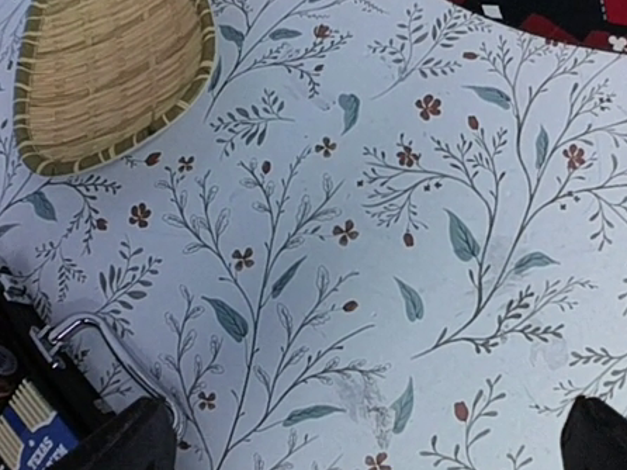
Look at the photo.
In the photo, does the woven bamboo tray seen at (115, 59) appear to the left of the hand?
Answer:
Yes
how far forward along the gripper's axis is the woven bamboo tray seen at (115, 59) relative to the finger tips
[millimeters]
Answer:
Roughly 266 millimeters
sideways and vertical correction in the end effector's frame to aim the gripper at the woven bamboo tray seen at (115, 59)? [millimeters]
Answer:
190 millimeters to the left, 37 millimeters up
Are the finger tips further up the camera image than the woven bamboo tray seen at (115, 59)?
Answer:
No
